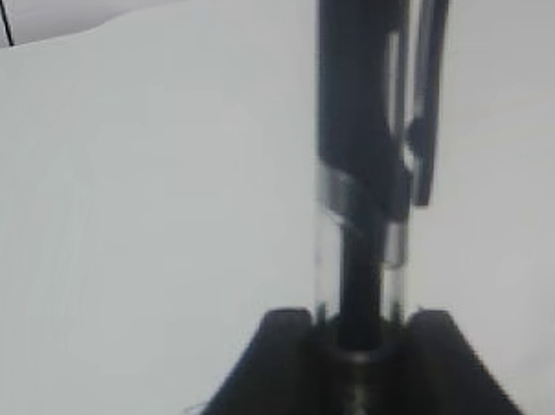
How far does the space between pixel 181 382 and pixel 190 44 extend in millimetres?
402

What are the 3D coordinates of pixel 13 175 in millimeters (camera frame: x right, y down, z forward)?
(-167, -21, 589)

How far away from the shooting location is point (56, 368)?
431 mm

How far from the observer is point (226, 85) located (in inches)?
26.85

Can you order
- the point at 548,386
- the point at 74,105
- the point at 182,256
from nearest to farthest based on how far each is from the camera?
the point at 548,386, the point at 182,256, the point at 74,105

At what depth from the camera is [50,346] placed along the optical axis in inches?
17.49

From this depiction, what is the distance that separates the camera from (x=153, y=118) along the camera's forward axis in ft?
2.113

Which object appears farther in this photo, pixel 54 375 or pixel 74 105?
pixel 74 105

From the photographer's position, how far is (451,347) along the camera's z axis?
0.105 m

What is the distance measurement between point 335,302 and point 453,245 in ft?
1.275

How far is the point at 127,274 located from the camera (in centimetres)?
48.9

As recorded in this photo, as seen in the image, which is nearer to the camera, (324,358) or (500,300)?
(324,358)

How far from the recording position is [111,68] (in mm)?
725

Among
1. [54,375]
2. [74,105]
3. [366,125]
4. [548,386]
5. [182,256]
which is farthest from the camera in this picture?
[74,105]

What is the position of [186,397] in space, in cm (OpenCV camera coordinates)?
(-3.9, 8.3, 40.7)

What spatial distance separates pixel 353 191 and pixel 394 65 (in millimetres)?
15

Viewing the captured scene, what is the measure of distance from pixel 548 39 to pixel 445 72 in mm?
105

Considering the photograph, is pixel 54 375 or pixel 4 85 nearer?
pixel 54 375

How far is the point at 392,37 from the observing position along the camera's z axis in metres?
0.092

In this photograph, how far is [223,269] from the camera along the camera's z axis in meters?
0.484

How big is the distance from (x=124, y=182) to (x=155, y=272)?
10.3 centimetres

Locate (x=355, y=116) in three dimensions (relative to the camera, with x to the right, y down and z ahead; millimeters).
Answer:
(8, -10, 96)

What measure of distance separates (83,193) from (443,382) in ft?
1.591
